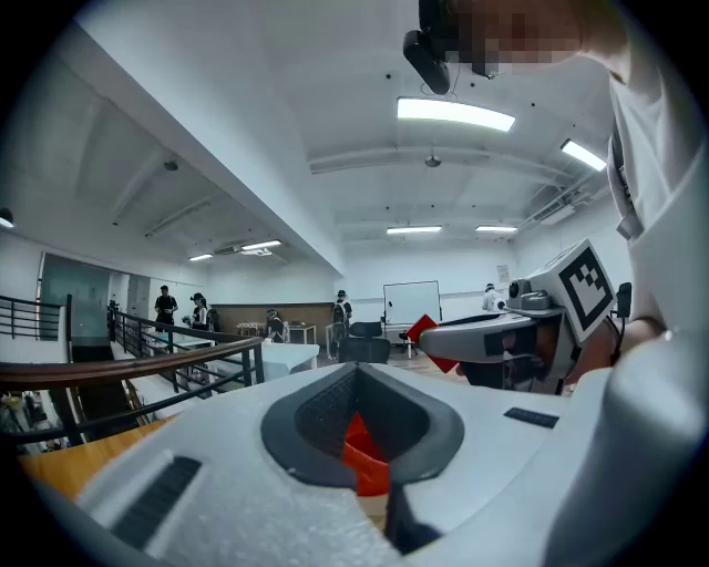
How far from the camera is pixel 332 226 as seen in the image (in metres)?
3.878

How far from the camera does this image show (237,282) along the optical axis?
5419mm

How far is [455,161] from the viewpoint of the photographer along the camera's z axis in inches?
84.56

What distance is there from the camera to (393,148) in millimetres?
2109

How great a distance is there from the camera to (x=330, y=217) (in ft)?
12.042

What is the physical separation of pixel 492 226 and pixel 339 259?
4045mm

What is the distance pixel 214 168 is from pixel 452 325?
1511mm

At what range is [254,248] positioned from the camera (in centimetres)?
411.3

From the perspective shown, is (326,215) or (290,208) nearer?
(290,208)

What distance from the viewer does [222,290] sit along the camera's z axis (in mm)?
5435

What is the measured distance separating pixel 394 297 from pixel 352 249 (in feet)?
7.216

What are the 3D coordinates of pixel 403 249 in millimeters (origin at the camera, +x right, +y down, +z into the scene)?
(1532, -967, 5021)

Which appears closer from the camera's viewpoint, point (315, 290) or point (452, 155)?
point (452, 155)

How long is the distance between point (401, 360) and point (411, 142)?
4281 mm

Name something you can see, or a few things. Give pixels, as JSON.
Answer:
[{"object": "container", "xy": [360, 454]}]

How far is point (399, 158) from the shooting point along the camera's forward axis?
2266mm

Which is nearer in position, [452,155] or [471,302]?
[452,155]

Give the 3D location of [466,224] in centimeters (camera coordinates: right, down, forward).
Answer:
(325.5, -164.1, 418.2)
